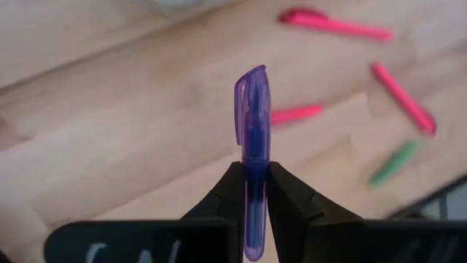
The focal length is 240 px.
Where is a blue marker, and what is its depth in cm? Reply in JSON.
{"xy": [252, 86], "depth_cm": 9.2}
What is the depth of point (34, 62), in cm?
19.3
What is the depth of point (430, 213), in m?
0.357
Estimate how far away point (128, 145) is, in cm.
23.0
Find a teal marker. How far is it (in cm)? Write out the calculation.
Pixel: (404, 153)
Endpoints: (373, 188), (414, 141)
Size in pixels = √((414 - 373)² + (188 - 141)²) = 62 px
Actual size ≈ 8.6 cm
Depth = focal length · actual size / size in pixels = 240 · 8.6 / 62 = 33.3 cm
